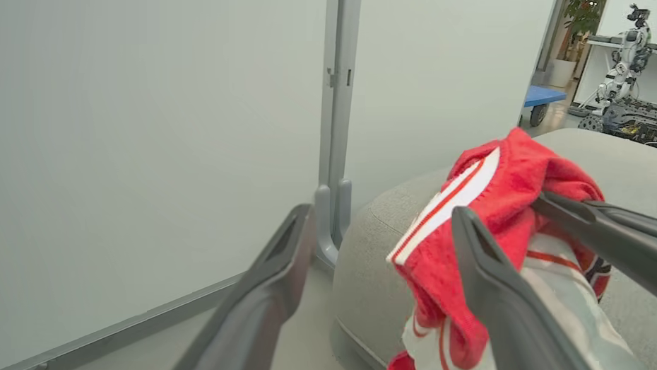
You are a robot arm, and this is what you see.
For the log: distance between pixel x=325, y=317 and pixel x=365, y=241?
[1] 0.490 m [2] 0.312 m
2
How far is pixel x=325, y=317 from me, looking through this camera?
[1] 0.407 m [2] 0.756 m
2
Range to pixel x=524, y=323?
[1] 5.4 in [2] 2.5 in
2
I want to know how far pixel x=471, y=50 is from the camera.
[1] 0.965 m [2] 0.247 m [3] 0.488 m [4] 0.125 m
1
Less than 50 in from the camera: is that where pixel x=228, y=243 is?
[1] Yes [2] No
1
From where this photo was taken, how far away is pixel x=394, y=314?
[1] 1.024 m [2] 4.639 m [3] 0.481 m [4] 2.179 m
3
